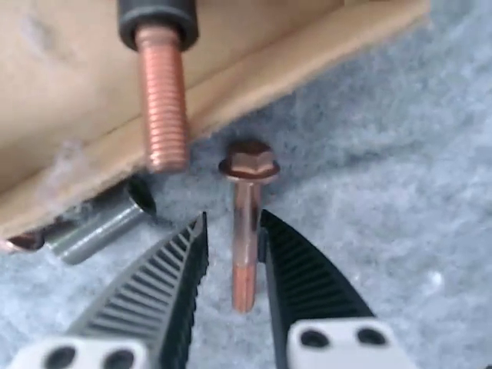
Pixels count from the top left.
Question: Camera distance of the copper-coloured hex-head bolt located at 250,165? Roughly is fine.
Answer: 11cm.

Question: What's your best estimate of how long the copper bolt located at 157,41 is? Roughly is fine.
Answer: 3cm.

